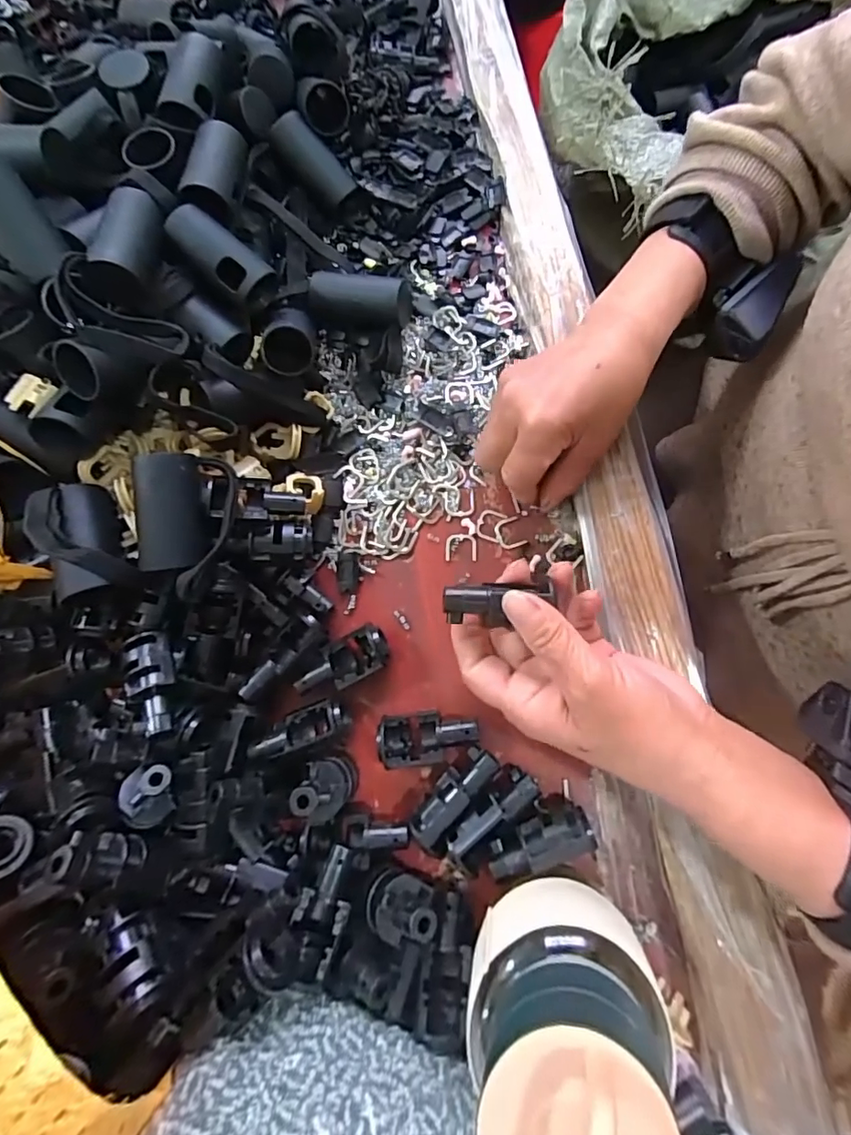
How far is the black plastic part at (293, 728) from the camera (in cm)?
28.5
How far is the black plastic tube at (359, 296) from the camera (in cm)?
34.8
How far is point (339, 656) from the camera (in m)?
0.287
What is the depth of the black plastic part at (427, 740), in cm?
28.4
